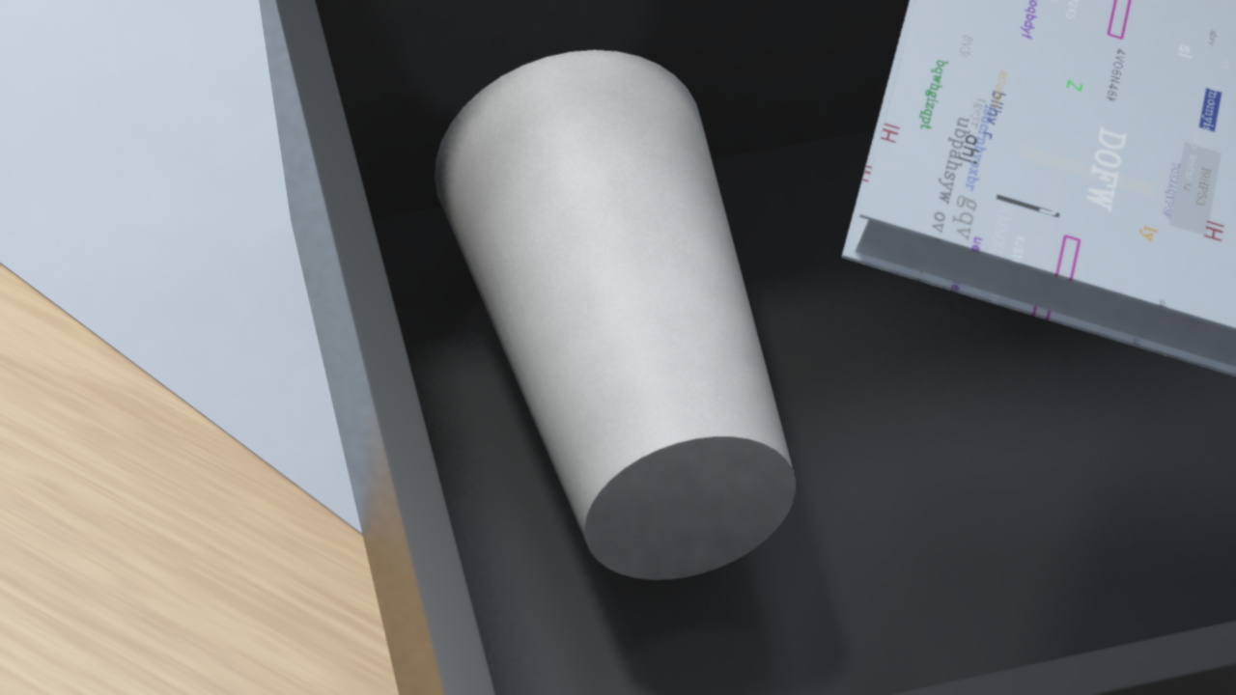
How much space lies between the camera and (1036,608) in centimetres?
54.8

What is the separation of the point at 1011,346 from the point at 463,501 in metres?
0.138

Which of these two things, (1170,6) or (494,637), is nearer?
(1170,6)

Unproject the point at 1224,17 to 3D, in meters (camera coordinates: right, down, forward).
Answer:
(0.121, -0.066, 0.498)

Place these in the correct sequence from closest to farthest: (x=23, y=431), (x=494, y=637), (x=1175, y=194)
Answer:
(x=1175, y=194), (x=494, y=637), (x=23, y=431)

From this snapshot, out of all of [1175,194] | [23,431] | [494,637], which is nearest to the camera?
[1175,194]

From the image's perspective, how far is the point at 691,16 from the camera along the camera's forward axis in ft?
1.996

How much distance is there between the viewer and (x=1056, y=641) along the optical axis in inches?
21.32

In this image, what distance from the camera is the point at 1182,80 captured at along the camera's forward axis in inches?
19.26

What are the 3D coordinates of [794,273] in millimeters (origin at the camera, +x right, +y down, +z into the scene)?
(44, -18, 617)

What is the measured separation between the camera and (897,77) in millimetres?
481

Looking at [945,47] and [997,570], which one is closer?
[945,47]

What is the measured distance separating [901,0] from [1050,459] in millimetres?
124

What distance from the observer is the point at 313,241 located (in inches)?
21.20

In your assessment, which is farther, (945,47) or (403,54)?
(403,54)

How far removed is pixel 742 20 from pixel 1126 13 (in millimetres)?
138

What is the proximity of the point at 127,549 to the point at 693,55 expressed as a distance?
0.183 metres

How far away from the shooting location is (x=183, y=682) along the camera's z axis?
54.1 cm

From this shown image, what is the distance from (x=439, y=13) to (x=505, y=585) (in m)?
0.137

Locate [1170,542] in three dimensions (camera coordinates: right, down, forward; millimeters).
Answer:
(124, 44, 560)

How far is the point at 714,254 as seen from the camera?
548mm

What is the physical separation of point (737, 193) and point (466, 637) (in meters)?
0.258

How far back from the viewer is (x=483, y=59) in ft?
1.974
